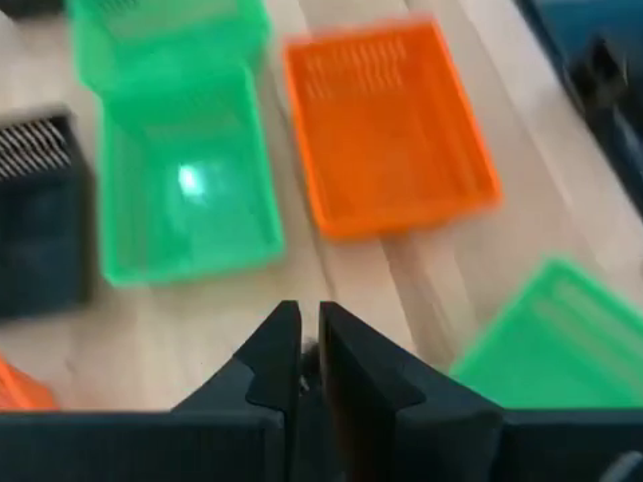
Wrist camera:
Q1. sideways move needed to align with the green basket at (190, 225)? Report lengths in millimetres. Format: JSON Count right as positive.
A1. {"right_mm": -73}

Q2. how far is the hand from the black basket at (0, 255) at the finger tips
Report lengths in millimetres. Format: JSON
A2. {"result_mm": 323}

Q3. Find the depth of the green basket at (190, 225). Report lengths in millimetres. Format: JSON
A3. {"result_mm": 339}

